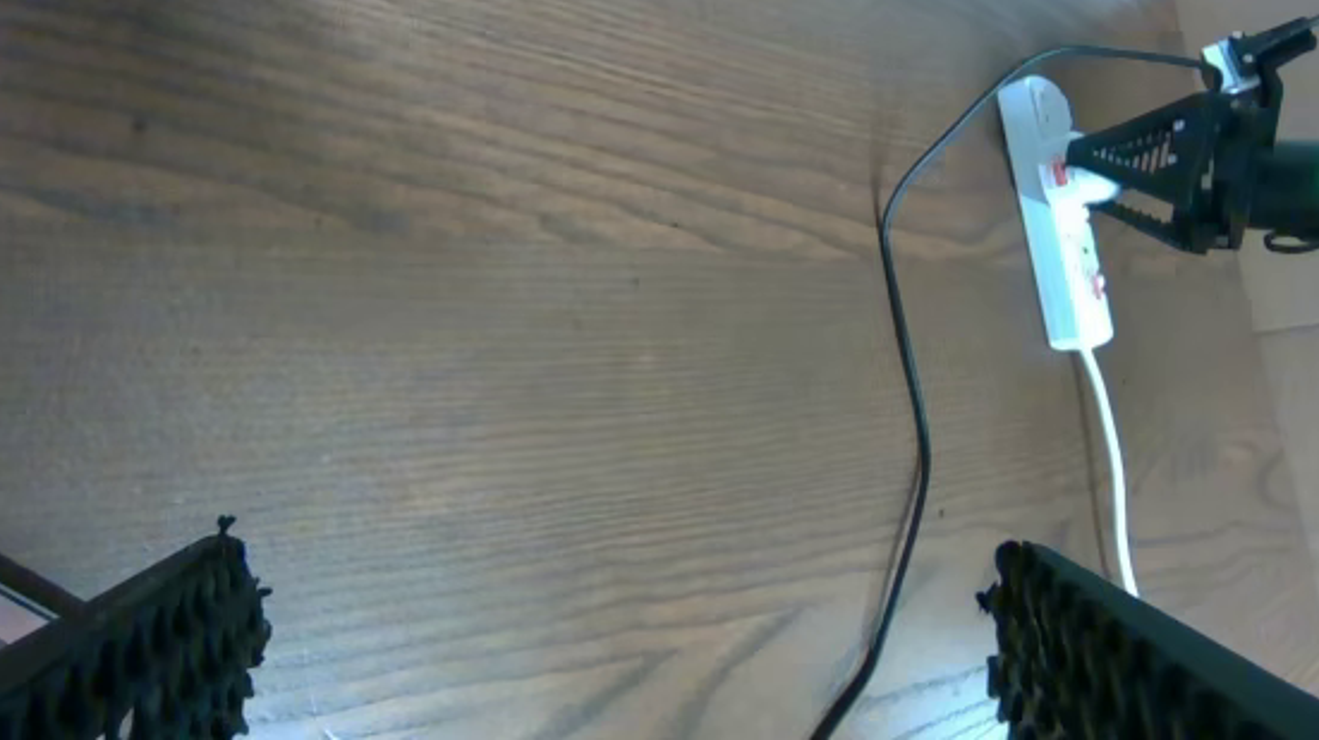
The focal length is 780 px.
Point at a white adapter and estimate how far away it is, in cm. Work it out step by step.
Pixel: (1056, 187)
Edges: (1044, 81), (1100, 343)
Size in the image = sqrt((1100 - 1044)**2 + (343 - 81)**2) = 268 px
True size ~ 20.4 cm
Depth = focal length * true size / size in the image = 780 * 20.4 / 268 = 59.4 cm
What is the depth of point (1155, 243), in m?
0.743
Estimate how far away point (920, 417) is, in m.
0.471
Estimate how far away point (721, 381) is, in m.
0.385
